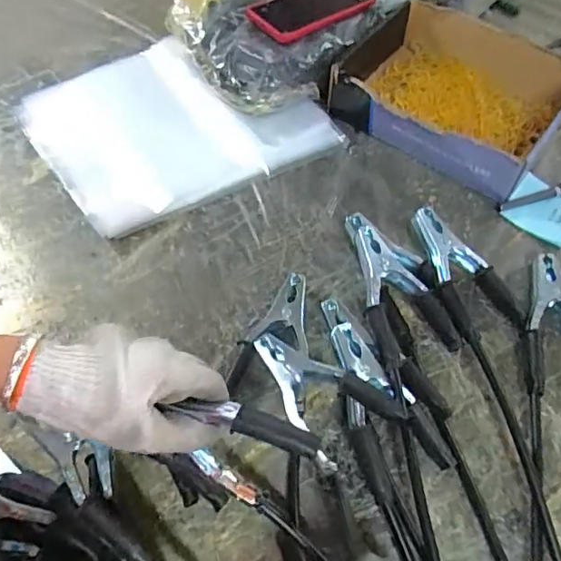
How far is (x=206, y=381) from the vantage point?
0.356 metres

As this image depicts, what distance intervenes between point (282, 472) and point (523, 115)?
1.653 ft

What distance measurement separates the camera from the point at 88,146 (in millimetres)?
621

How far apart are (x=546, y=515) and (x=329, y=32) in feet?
1.872

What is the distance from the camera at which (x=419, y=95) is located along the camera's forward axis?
646 millimetres

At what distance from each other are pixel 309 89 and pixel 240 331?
0.307 meters

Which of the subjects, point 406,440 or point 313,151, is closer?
point 406,440

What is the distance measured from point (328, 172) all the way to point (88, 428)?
15.97 inches

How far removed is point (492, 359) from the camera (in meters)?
0.490

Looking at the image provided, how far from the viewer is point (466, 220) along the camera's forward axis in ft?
1.900

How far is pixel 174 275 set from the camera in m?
0.548

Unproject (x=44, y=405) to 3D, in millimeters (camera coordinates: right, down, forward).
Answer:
(-145, 77, 318)

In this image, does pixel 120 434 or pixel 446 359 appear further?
pixel 446 359

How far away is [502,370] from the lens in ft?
1.594

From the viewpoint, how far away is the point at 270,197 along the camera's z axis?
0.591m

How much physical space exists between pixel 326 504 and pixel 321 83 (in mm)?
464

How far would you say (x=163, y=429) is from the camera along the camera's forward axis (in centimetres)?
34.5

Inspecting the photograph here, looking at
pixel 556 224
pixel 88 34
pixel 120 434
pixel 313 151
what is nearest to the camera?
pixel 120 434

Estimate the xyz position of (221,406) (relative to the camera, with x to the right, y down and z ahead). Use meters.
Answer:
(-0.041, 0.089, 0.364)

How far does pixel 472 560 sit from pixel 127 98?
0.619m

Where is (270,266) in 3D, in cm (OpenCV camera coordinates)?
(-1.1, -1.5, 54.5)

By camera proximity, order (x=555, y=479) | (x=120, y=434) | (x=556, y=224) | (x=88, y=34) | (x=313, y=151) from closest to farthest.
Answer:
(x=120, y=434) → (x=555, y=479) → (x=556, y=224) → (x=313, y=151) → (x=88, y=34)

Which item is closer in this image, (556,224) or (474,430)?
(474,430)
